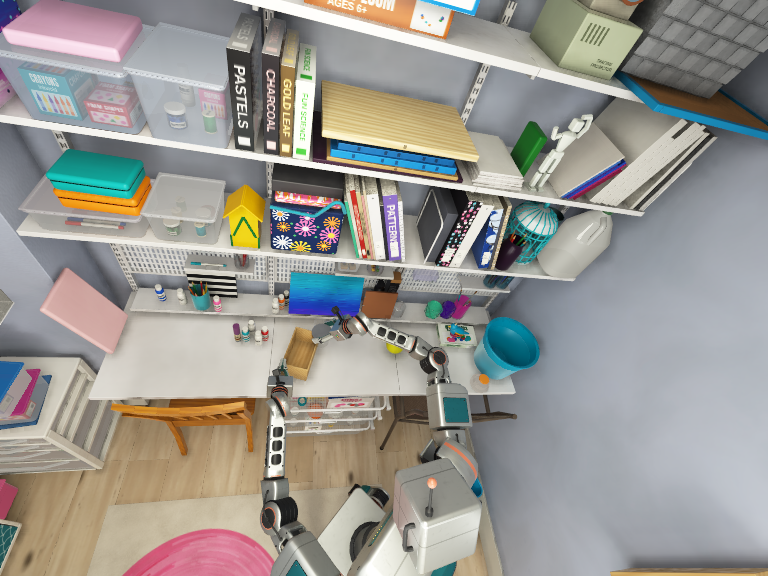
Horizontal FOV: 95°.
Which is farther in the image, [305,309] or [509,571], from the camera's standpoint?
[509,571]

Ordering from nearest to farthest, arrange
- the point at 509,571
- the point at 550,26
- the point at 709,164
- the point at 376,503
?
the point at 550,26 → the point at 709,164 → the point at 376,503 → the point at 509,571

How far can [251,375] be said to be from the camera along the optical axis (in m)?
1.588

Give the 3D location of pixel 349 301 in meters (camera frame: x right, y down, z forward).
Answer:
(-0.178, 0.070, 1.815)

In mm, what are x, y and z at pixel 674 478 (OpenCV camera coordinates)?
(961, 630, 1162)

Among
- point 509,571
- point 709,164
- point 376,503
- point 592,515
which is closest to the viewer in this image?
point 709,164

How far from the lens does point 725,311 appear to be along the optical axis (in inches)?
41.56

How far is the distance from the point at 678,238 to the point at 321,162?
1.211 m

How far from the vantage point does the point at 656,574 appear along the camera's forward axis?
110.3 centimetres

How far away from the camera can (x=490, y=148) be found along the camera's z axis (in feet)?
3.698

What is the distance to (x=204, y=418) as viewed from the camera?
182.9 centimetres

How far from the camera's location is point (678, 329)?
118.0 cm

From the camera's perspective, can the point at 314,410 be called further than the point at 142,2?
Yes

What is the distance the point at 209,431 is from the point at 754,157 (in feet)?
9.170

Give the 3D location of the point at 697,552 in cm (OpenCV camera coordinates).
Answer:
(96.8, 81.7, 108.6)

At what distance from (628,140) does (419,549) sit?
1287 mm

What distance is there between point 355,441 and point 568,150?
2100mm

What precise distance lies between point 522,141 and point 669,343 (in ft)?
2.801

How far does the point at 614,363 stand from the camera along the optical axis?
1403 mm

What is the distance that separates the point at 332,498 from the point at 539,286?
5.747 ft

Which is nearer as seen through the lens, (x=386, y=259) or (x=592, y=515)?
(x=386, y=259)

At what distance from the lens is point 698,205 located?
3.757 feet

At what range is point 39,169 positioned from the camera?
1185 millimetres
